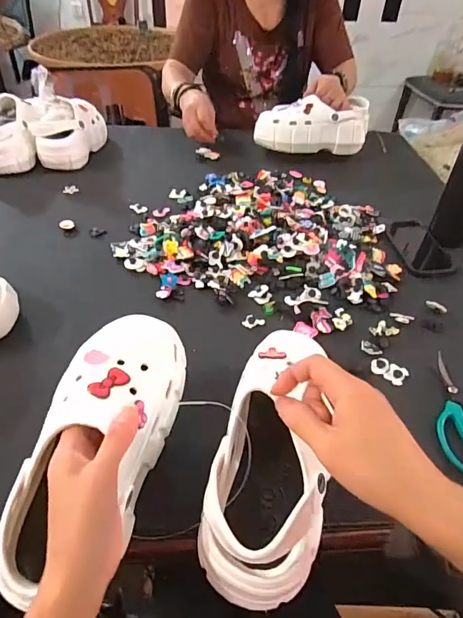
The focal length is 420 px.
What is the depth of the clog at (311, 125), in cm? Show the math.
Opposite edges: (254, 125), (368, 126)
True size ≈ 26.0 cm
Size in the image = sqrt((368 - 254)^2 + (126 - 125)^2) = 114 px
Distance = focal length * true size / size in the image = 420 * 26.0 / 114 = 95.8 cm
